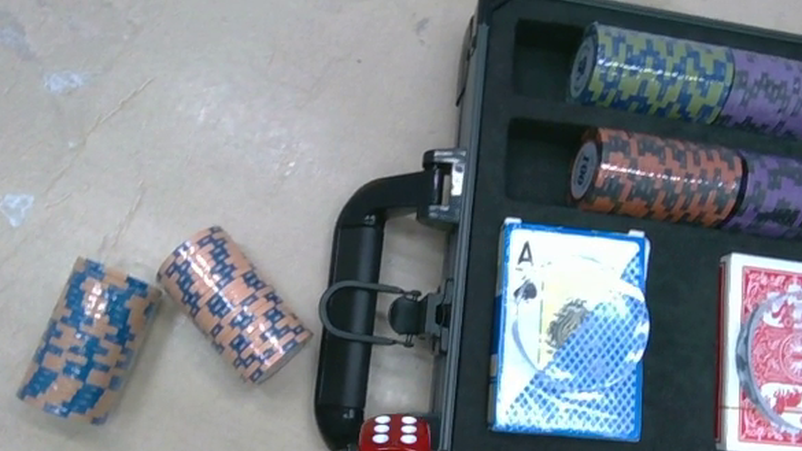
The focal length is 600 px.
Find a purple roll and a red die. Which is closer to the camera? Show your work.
Purple roll: pixel (795, 99), depth ≈ 27.8 cm
Red die: pixel (396, 435), depth ≈ 14.8 cm
Depths: 14.8 < 27.8
Answer: red die
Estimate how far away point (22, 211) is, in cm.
29.7
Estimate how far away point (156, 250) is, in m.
0.302
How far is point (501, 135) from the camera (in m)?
0.274
